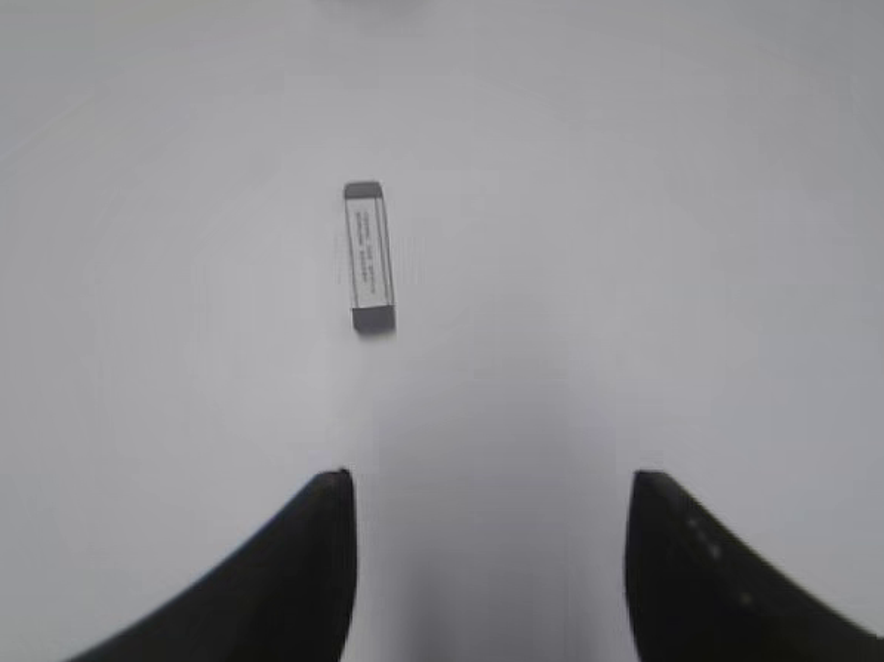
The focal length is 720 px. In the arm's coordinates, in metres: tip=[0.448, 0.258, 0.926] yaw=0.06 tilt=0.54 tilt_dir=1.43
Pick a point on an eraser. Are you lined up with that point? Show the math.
Eraser: pixel (370, 259)
Where the gripper would land: (440, 490)
Gap right in the image ≈ -0.027 m
Gap up in the image ≈ 0.081 m
Image right, in the arm's axes = (cos(yaw), sin(yaw)) = (cos(0.06), sin(0.06)) = (0.998, 0.060)
Image up, in the arm's axes = (-sin(yaw), cos(yaw)) = (-0.060, 0.998)
Move = gap right * image right + gap up * image up = -0.027 * (0.998, 0.060) + 0.081 * (-0.060, 0.998) = (-0.032, 0.079) m
New position = tip + move = (0.448, 0.258) + (-0.032, 0.079) = (0.416, 0.337) m
Distance to move = sqrt((-0.032)^2 + 0.079^2) = 0.085 m
Lined up (within 0.02 m)? 0.085 >= 0.02, so no
